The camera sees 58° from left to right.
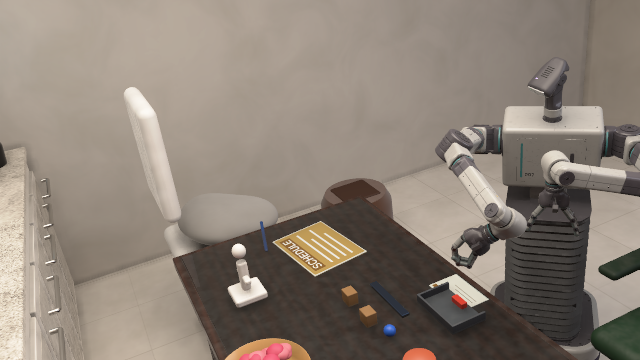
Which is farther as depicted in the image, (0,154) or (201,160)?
(201,160)

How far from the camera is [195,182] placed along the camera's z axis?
3.89m

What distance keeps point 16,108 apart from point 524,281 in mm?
2833

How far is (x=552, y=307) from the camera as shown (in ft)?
7.89

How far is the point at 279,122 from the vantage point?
13.142 ft

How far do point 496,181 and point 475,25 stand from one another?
120.2 cm

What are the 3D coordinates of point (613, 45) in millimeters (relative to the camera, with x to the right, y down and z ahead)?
(2411, -1105, 4757)

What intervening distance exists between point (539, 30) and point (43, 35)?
366.7cm

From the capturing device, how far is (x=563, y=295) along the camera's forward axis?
2359 mm

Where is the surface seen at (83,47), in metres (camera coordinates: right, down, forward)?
(-1.354, -0.758, 3.315)

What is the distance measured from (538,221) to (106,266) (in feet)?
9.17

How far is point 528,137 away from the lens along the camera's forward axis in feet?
7.04

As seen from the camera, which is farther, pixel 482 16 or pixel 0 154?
pixel 482 16

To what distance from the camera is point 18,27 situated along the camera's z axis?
123.78 inches

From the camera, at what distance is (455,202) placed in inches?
163.82

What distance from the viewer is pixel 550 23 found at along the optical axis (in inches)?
186.52

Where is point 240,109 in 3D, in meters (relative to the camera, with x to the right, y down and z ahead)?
(-0.529, -0.469, 3.851)

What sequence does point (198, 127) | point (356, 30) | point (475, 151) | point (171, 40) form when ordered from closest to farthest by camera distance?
point (475, 151), point (171, 40), point (198, 127), point (356, 30)

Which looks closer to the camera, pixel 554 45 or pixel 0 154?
pixel 0 154

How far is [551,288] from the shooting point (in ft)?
7.74

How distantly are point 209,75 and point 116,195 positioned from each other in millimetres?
968

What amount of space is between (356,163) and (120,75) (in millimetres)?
1815

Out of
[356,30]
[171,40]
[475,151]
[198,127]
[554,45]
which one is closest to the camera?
[475,151]
